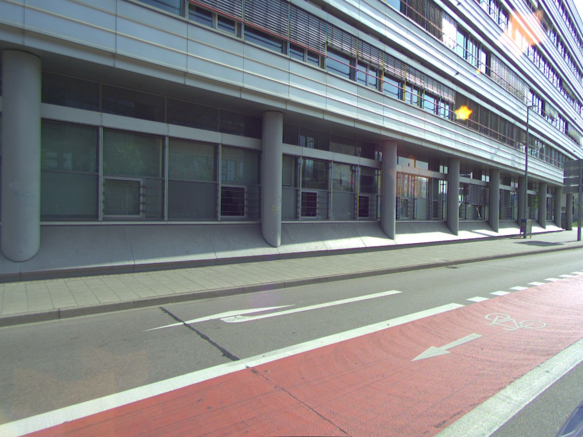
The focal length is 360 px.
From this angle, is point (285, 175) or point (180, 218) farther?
point (285, 175)

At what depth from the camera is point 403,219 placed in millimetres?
16152

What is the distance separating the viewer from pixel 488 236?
20.8m

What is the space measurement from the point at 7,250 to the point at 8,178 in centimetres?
133

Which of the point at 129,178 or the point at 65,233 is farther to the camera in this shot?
the point at 129,178

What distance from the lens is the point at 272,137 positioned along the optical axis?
10.8m

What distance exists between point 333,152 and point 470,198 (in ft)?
39.3

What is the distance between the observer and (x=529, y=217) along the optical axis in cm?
2895

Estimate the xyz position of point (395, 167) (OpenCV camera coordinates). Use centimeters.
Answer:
(424, -200, 1455)

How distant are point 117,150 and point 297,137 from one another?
557 centimetres

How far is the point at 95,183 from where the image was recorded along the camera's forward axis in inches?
345

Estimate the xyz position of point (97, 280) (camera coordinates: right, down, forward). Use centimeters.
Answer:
(-376, 117, 727)

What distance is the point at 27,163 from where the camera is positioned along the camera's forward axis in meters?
7.34

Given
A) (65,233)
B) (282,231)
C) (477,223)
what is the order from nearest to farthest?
(65,233) < (282,231) < (477,223)

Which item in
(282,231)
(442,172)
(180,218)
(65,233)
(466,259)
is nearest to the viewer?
(65,233)

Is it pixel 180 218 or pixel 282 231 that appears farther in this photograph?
pixel 282 231

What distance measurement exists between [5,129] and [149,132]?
2.88 metres

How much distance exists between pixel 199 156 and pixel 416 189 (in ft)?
37.3

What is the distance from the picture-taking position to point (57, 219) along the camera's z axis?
8353 mm

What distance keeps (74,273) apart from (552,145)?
1406 inches

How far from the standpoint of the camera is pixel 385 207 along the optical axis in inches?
577

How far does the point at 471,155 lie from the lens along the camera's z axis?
18.6 meters

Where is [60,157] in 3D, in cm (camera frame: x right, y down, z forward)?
(-526, -134, 852)
